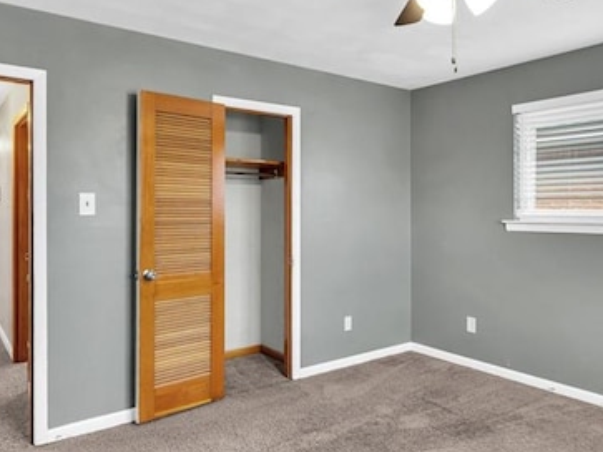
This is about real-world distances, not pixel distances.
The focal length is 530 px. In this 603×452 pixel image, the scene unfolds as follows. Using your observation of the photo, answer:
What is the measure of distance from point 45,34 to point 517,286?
361cm

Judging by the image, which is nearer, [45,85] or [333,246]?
[45,85]

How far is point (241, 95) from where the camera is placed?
12.6 ft

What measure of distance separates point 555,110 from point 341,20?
1770mm

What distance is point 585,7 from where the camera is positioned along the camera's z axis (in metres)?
2.92

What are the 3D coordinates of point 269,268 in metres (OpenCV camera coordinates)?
(-0.28, 0.38, 4.79)

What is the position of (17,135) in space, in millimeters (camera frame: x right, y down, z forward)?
(-2406, -766, 4599)

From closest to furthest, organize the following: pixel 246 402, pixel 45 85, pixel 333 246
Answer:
pixel 45 85, pixel 246 402, pixel 333 246

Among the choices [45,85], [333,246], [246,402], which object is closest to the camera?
[45,85]

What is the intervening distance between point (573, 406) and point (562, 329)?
52 centimetres

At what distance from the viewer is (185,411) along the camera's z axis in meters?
3.47

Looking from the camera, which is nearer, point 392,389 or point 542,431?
point 542,431

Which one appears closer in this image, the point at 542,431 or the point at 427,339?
the point at 542,431

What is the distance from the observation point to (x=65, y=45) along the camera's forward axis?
3.13 metres

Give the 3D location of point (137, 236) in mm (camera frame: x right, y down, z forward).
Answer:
(-1012, 68, 3322)

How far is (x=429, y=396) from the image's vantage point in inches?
147

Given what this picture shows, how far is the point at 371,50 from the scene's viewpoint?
147 inches

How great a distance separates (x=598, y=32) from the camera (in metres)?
3.32

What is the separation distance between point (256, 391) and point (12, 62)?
102 inches

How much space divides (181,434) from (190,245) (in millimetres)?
1153

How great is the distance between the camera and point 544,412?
342 centimetres

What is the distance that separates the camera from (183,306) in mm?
3473

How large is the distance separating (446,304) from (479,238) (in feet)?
2.21
